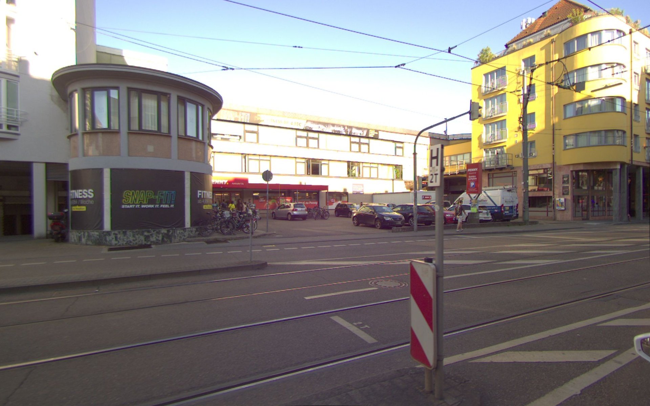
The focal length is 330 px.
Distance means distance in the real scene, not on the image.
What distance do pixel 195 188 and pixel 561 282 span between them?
44.7ft

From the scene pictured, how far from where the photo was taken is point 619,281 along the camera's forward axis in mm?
6553

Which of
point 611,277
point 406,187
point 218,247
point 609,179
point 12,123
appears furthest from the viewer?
point 406,187

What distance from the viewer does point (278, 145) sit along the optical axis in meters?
35.2

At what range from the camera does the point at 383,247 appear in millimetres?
11987

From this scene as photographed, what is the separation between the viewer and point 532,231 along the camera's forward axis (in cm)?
1805

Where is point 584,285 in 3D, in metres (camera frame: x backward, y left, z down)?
(-6.20, -4.77, 1.43)

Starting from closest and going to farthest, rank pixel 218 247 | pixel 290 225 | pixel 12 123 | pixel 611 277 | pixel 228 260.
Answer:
1. pixel 611 277
2. pixel 228 260
3. pixel 218 247
4. pixel 12 123
5. pixel 290 225

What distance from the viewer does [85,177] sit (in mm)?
13086

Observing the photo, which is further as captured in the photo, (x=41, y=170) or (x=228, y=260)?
(x=41, y=170)

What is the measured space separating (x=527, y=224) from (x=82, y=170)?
2509 cm

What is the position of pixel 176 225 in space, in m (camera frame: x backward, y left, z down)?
(-14.13, 6.38, 0.80)

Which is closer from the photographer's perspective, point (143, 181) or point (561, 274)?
point (561, 274)

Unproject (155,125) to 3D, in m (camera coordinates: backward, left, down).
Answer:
(-13.65, 7.04, -3.16)

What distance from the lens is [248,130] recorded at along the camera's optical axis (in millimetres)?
34050

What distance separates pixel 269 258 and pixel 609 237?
1463 centimetres

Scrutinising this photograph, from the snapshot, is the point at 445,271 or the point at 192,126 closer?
the point at 445,271

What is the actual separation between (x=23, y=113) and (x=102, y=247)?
8104 mm

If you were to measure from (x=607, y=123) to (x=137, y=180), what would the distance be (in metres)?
35.4

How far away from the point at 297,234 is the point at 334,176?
75.9 ft

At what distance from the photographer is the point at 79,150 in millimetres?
13160

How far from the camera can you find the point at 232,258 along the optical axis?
9.81m

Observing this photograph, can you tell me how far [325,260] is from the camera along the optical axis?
936cm
